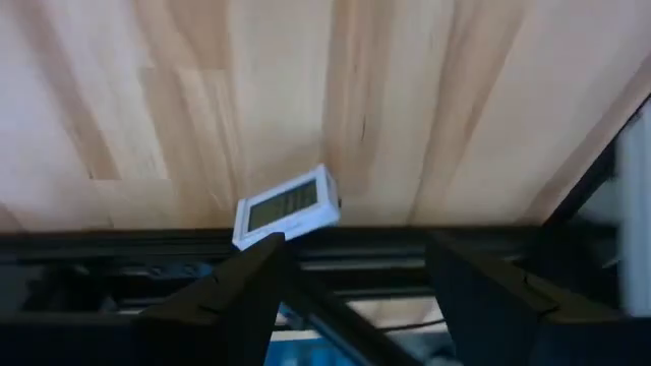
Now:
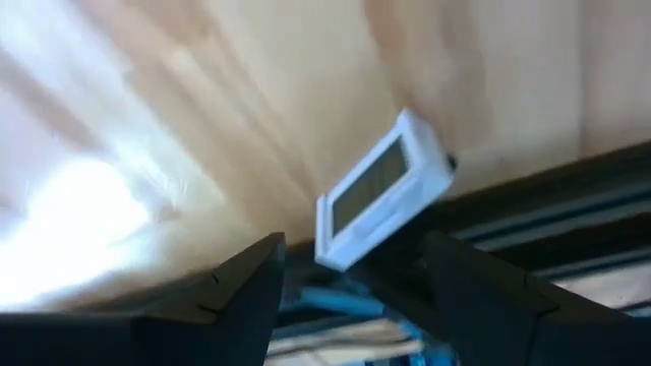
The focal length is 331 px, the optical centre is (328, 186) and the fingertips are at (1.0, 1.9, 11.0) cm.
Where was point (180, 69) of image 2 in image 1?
[189, 83]
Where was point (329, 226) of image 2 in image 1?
[246, 222]
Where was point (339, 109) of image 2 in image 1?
[283, 147]
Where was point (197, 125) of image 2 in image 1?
[177, 120]
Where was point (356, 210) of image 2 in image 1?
[272, 218]
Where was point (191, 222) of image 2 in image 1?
[125, 186]
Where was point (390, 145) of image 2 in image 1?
[306, 182]
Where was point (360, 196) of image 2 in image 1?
[275, 208]
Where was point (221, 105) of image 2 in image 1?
[204, 114]
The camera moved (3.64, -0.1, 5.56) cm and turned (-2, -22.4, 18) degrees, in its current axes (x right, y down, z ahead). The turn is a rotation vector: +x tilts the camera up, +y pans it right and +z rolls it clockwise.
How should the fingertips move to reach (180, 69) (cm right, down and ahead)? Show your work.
Same point in image 1: (189, 83)
Lens distortion: small
Corrected for the turn = (189, 83) rotated by (2, 22.4, -18) degrees = (299, 105)
Disparity in x = 299 − 180 = 119 px
Pixels from centre = 299 − 328 = -29 px
Depth = (focal length × move right − pixels from centre × move ahead) / disparity = (331 × 3.64 − (-29) × 5.56) / 119 = (1204.84 − (-161.24)) / 119 = 1366.08 / 119 = 11.5 cm
Right of the camera = (x − centre x) × depth / focal length = (180 − 328) × 11.5 / 331 = -5.1 cm
Down from the camera = (y − centre y) × depth / focal length = (69 − 186) × 11.5 / 331 = -4.1 cm
From the fingertips = (right, down, depth) − fingertips = (-5.1, -4.1, 11.5) − (1.0, 1.9, 11.0) = (-6.1, -6.0, 0.5) cm
Between the fingers? no
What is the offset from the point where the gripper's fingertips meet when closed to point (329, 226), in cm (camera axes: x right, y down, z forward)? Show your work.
Same point in image 1: (246, 222)
Lens distortion: small
Corrected for the turn = (246, 222) rotated by (2, 22.4, -18) degrees = (388, 213)
Disparity in x = 388 − 329 = 59 px
Pixels from centre = 388 − 328 = 60 px
Depth = (focal length × move right − pixels from centre × move ahead) / disparity = (331 × 3.64 − 60 × 5.56) / 59 = (1204.84 − 333.6) / 59 = 871.24 / 59 = 14.8 cm
Right of the camera = (x − centre x) × depth / focal length = (329 − 328) × 14.8 / 331 = 0.0 cm
Down from the camera = (y − centre y) × depth / focal length = (226 − 186) × 14.8 / 331 = 1.8 cm
From the fingertips = (right, down, depth) − fingertips = (0.0, 1.8, 14.8) − (1.0, 1.9, 11.0) = (-1.0, -0.1, 3.8) cm
Between the fingers? no
